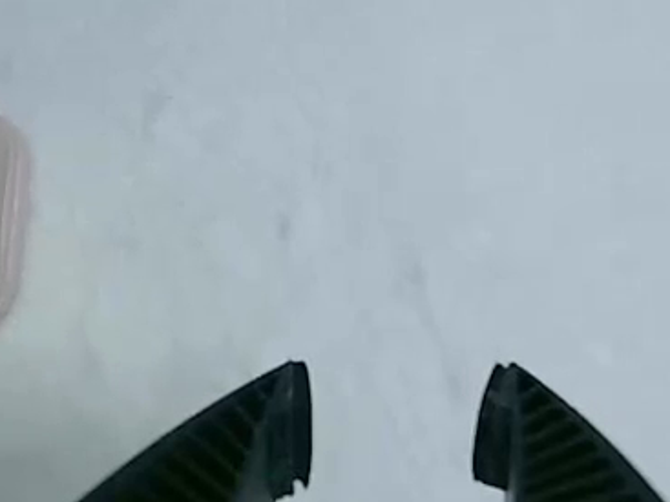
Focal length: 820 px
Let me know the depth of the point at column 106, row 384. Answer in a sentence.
It's about 22.6 cm away.
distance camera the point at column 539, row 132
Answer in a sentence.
The point at column 539, row 132 sits about 25.6 cm away.
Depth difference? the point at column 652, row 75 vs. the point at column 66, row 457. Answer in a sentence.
It's 4.5 cm deeper.
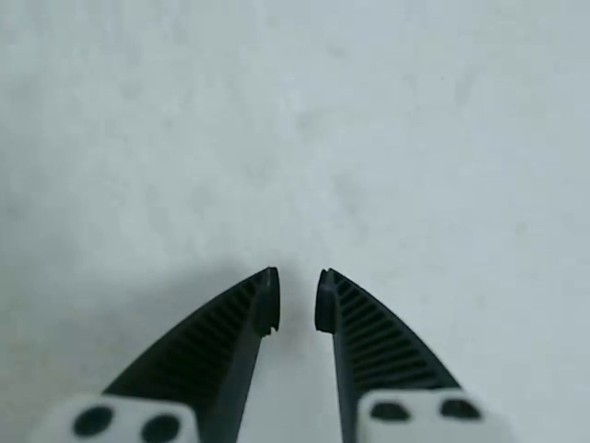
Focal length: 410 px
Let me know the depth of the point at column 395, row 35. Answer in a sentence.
It's about 15.9 cm away.
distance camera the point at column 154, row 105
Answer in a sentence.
The point at column 154, row 105 sits about 15.2 cm away.
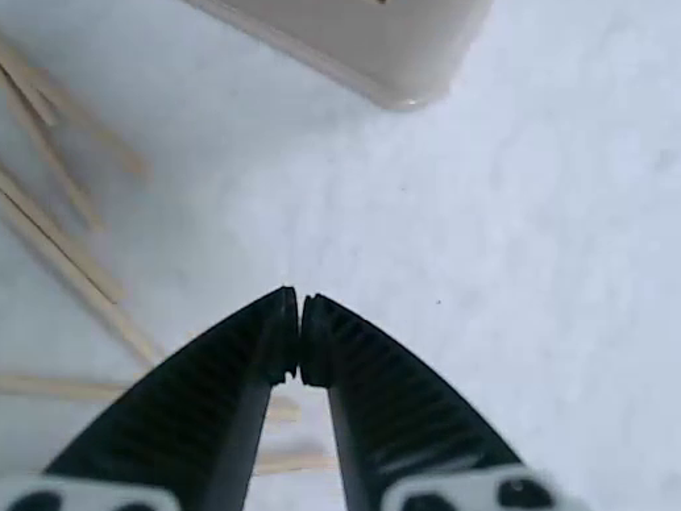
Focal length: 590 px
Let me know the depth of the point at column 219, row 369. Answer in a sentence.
It's about 10.8 cm away.
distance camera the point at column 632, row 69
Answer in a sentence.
The point at column 632, row 69 sits about 23.5 cm away.
